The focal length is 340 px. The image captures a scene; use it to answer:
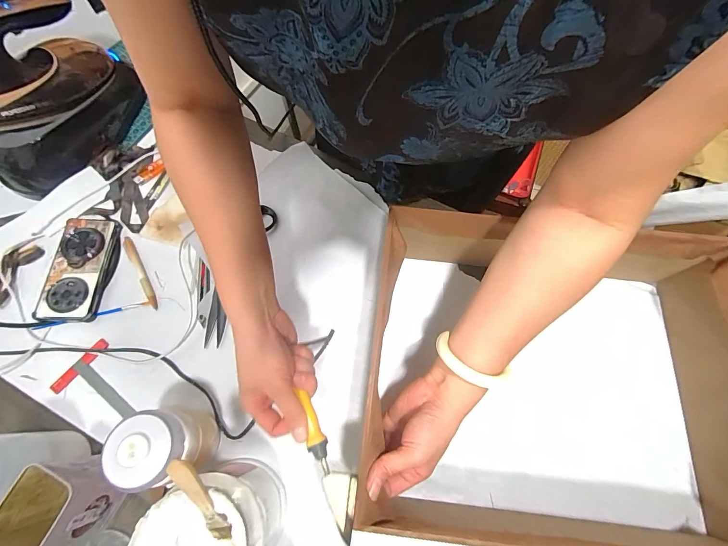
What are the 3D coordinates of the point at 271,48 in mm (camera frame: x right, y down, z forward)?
(-59, -143, 219)

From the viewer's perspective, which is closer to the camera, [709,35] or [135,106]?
[709,35]

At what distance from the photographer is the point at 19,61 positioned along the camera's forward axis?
1.767ft

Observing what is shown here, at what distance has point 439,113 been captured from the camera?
239 millimetres

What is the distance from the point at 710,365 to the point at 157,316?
0.778m

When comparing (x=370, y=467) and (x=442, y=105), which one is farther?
(x=370, y=467)

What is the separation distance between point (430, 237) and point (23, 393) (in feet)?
2.052

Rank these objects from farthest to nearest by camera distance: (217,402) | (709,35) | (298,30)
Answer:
1. (217,402)
2. (298,30)
3. (709,35)

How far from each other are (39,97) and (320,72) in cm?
63.0

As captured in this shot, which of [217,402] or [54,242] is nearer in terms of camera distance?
[217,402]

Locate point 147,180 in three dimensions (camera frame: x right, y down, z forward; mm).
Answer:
(-387, -165, 616)

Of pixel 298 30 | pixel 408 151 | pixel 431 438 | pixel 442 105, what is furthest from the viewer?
pixel 431 438

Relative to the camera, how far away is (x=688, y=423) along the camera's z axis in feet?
1.525

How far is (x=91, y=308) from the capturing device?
0.522 meters

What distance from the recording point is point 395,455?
1.097ft

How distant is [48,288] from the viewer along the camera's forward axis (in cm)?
52.4

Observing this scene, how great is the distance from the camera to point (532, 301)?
0.318m

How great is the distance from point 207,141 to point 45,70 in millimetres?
512

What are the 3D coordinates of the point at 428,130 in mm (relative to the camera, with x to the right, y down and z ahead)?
(49, -108, 261)

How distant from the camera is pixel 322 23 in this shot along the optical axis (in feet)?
0.564

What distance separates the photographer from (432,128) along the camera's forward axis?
25.7 centimetres

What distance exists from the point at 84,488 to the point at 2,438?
12.1cm

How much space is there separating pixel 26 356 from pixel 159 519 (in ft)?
1.229
